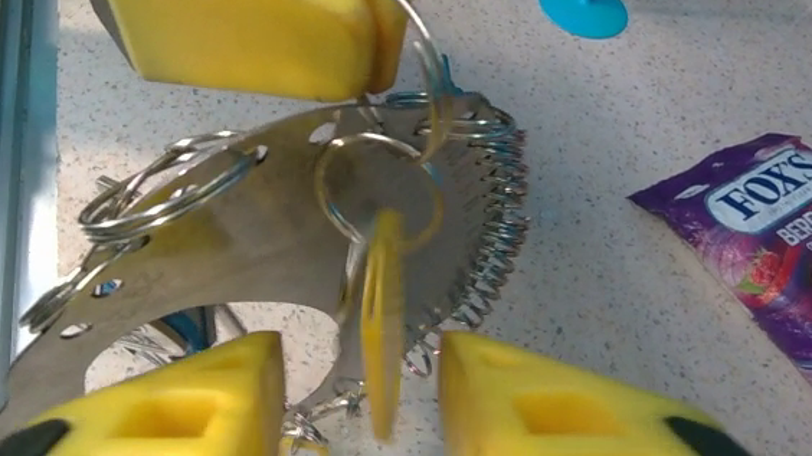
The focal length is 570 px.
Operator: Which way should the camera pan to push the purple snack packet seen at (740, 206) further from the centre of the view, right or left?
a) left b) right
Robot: a
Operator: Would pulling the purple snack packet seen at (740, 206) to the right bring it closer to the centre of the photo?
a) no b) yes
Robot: a
